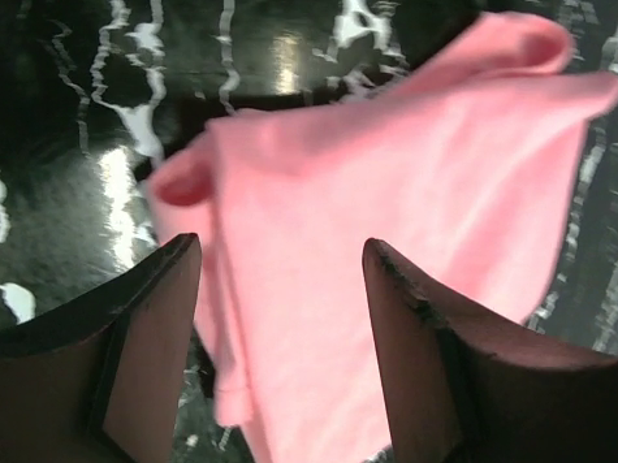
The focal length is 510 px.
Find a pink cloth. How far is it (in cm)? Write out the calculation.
Position in the image: (452, 167)
Endpoints: (213, 360), (569, 38)
Span in the image = √((569 − 213)² + (360 − 38)²) = 480 px
Physical span ≈ 24.0 cm
Distance = focal length × physical span / span in the image = 510 × 24.0 / 480 = 25.5 cm
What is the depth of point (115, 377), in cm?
7.9
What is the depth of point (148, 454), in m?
0.098
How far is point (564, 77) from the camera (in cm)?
25.7
